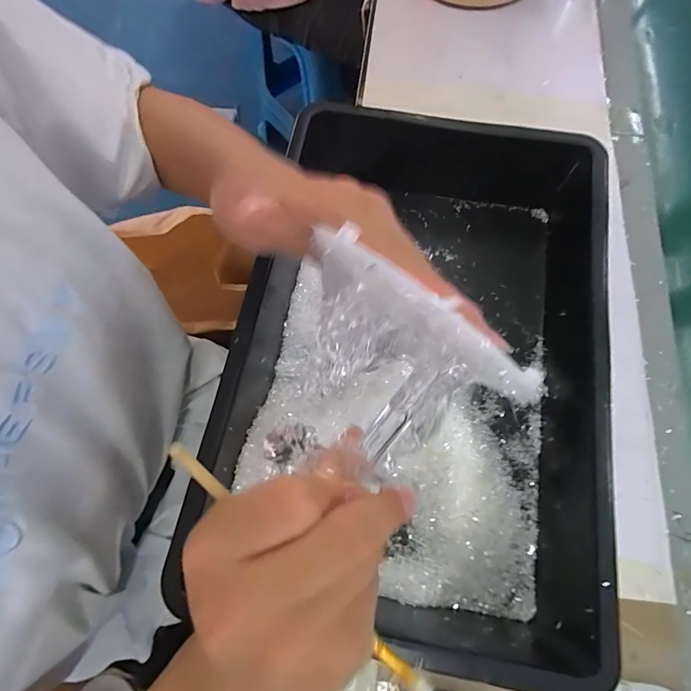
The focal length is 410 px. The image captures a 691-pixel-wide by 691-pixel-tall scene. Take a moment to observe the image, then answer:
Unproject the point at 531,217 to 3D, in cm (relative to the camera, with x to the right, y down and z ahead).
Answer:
(19.8, -13.6, 43.0)

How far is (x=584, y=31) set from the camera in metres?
0.530

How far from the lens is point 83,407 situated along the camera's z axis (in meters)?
0.262

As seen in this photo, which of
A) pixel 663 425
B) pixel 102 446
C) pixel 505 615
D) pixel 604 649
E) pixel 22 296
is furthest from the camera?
pixel 663 425

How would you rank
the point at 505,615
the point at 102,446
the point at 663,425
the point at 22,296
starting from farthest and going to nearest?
the point at 663,425 → the point at 505,615 → the point at 102,446 → the point at 22,296

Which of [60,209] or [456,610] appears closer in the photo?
[60,209]

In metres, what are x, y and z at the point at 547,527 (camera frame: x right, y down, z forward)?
(0.164, 0.148, 0.329)

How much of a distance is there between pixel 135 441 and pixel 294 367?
13.9 cm

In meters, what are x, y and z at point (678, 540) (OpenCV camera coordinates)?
(0.274, 0.160, 0.330)

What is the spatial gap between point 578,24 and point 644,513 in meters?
0.606

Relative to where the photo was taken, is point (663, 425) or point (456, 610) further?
point (663, 425)

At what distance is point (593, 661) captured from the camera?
23.3 cm

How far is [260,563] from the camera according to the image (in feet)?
0.475

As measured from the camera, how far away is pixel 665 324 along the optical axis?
383 millimetres

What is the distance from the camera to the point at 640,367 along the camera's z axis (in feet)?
1.219

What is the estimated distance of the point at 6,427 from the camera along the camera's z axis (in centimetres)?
20.6

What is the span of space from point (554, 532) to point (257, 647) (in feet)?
0.894

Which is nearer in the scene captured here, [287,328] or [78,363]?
[78,363]

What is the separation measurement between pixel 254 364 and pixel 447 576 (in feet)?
0.776

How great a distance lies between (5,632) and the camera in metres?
0.207

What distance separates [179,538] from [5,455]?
106 mm

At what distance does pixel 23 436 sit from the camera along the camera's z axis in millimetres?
216

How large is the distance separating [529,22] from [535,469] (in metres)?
0.584
